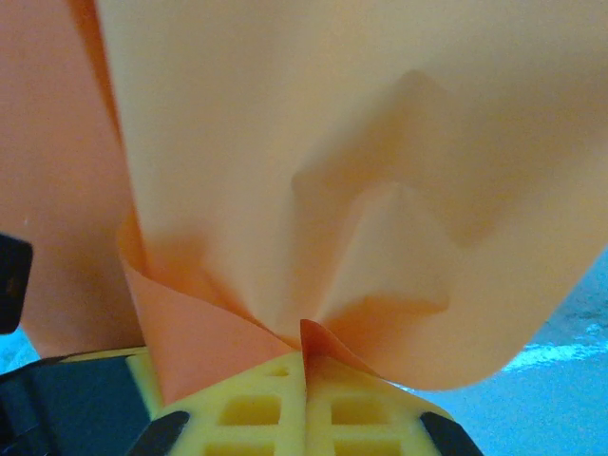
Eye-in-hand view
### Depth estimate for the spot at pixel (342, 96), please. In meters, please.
About 0.124 m.

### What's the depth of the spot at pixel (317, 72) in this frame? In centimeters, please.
About 12.7 cm.

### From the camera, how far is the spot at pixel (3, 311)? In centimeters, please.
About 16.6 cm.

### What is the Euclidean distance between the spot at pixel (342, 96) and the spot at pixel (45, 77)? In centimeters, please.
About 15.1 cm.

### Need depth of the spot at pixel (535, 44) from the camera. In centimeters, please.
About 9.8 cm.

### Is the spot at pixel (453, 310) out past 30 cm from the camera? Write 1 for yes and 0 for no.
0

